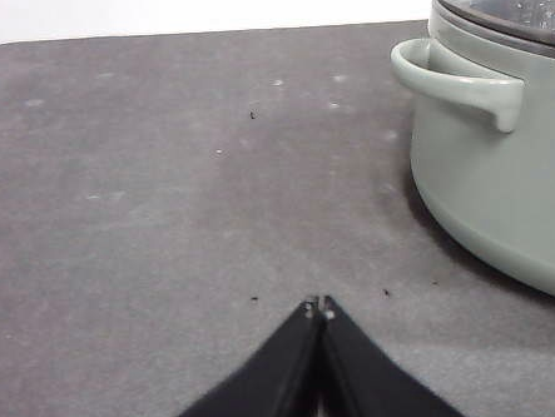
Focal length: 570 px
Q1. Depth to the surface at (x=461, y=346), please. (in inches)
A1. About 10.6 inches

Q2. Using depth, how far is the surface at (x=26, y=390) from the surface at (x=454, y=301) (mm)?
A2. About 210 millimeters

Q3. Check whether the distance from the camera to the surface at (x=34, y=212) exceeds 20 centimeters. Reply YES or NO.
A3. YES

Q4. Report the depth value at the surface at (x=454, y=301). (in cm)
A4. About 29.4 centimeters

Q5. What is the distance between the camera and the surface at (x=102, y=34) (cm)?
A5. About 75.4 centimeters

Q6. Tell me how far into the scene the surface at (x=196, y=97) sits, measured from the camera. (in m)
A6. About 0.562 meters

